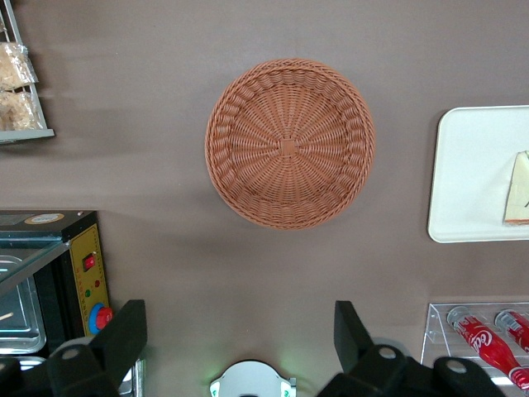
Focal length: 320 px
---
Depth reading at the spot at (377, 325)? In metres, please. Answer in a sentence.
The photo places the spot at (377, 325) at a depth of 0.71 m.
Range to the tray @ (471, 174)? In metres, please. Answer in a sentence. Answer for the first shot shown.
The tray @ (471, 174) lies at roughly 0.62 m from the camera.
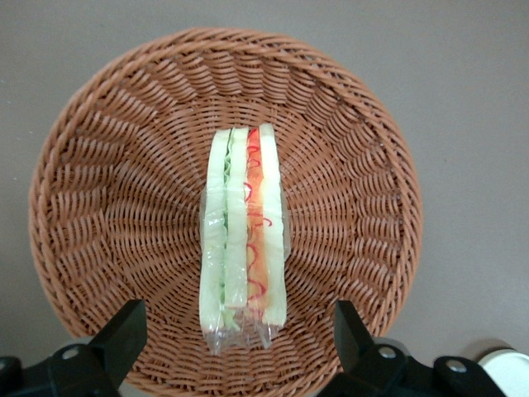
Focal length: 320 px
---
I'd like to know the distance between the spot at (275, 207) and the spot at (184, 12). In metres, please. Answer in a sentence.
The segment joining the spot at (275, 207) and the spot at (184, 12) has a length of 0.19 m.
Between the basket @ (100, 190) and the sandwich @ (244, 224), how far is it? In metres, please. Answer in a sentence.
The distance of the sandwich @ (244, 224) from the basket @ (100, 190) is about 0.15 m.
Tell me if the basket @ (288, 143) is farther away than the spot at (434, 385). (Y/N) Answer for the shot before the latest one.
Y.
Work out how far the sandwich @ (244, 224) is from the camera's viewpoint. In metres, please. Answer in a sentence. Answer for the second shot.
The sandwich @ (244, 224) sits 0.19 m from the camera.
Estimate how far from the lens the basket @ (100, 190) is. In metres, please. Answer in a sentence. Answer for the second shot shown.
In camera coordinates, the basket @ (100, 190) has a depth of 0.27 m.
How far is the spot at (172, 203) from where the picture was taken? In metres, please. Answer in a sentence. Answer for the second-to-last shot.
Seen from the camera, the spot at (172, 203) lies at a depth of 0.64 m.
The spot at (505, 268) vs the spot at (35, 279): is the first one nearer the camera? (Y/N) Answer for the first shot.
N.
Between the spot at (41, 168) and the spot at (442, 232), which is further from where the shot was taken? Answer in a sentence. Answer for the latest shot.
Of the spot at (442, 232) and the spot at (41, 168), the camera is farther from the spot at (442, 232).
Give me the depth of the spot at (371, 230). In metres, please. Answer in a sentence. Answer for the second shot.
Relative to the camera, the spot at (371, 230) sits at a depth of 0.27 m.
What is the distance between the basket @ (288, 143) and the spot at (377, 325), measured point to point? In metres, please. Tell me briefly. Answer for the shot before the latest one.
Straight-line distance, the basket @ (288, 143) to the spot at (377, 325): 0.45 m.
